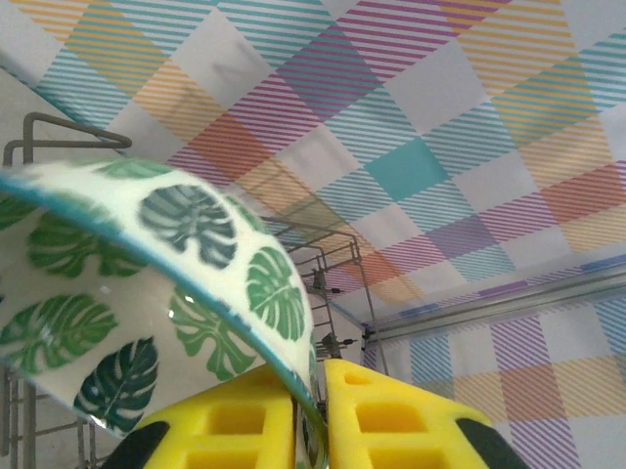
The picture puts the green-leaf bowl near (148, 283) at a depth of 154mm.
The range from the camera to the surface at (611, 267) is 638mm.
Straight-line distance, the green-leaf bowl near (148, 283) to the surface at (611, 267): 752mm.
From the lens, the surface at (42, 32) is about 430mm away.
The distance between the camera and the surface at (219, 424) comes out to 71mm.
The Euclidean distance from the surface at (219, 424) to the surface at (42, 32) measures 528mm.
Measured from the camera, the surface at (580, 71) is 399mm away.
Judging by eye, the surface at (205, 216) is 76mm from the camera.
